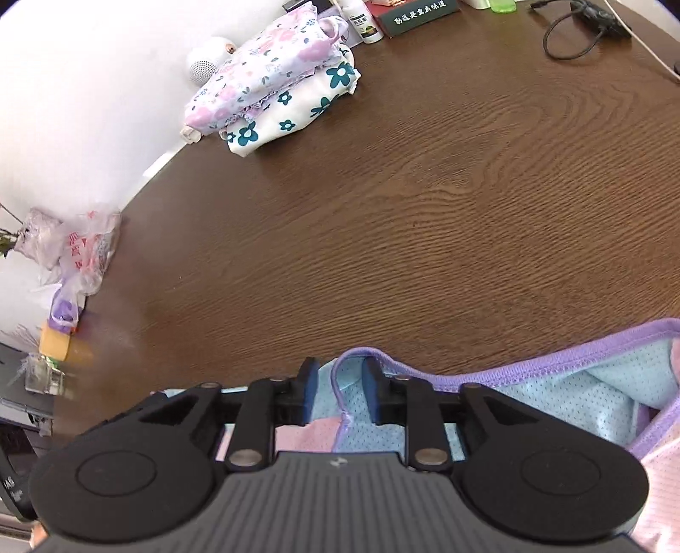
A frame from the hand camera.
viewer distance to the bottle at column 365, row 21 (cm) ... 27.7
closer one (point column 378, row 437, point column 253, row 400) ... point column 253, row 400
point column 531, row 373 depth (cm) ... 12.0
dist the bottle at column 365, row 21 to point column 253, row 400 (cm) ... 40.3
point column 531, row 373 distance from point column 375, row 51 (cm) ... 36.2
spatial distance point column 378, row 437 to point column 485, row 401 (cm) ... 7.6
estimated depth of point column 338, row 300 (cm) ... 19.9
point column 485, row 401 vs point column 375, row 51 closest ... point column 485, row 401
